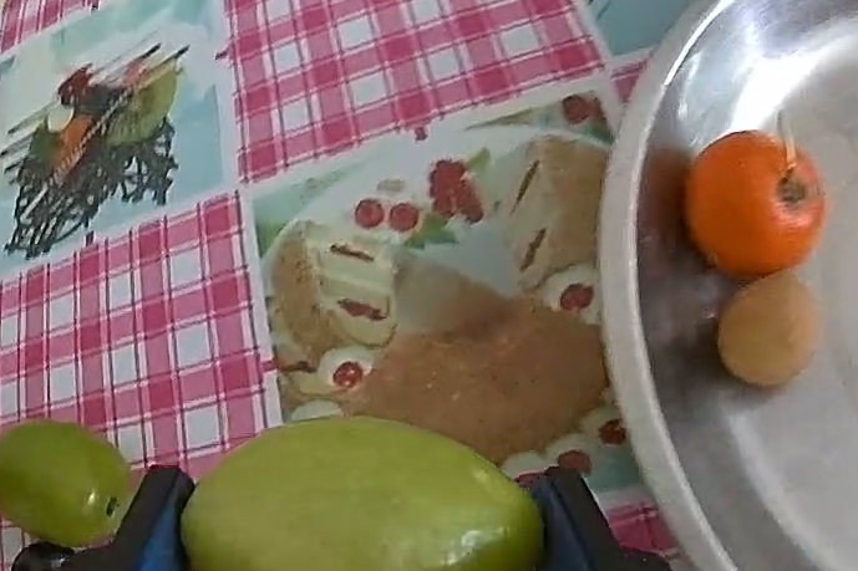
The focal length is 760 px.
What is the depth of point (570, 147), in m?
0.214
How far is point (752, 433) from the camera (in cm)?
16.7
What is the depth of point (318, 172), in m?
0.239
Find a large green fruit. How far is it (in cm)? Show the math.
Position in the image: (343, 535)
Opposite edges: (183, 539), (541, 539)
Size in pixels = 541 - 183 = 358 px
True size ~ 5.1 cm
Depth = focal length * true size / size in pixels = 760 * 5.1 / 358 = 10.8 cm
